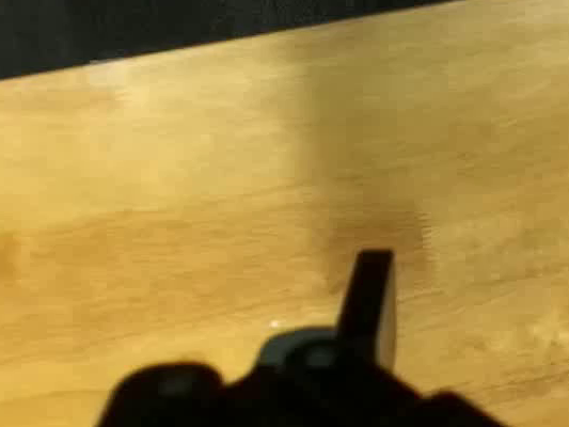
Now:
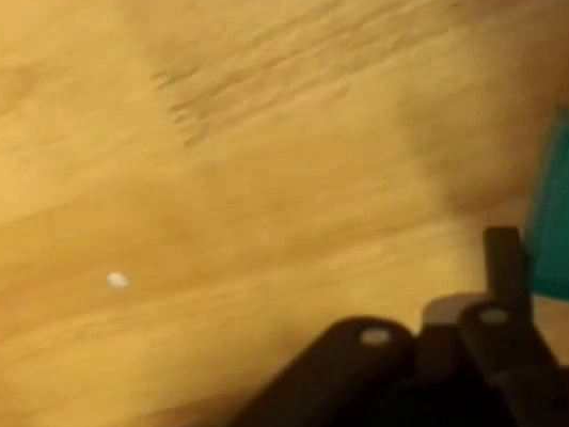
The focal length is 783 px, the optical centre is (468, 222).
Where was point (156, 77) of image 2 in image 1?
hidden
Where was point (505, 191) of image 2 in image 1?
out of view
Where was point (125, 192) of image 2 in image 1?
out of view
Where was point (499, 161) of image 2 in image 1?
out of view
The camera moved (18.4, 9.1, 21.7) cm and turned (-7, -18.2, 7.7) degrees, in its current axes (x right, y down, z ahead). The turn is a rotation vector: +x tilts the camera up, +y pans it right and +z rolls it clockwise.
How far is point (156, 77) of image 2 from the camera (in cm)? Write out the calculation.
Match in image 1: hidden, so can't triangulate
Estimated depth: about 21.8 cm
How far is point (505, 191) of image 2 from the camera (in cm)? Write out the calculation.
Match in image 1: out of view, so can't triangulate
Estimated depth: about 21.1 cm
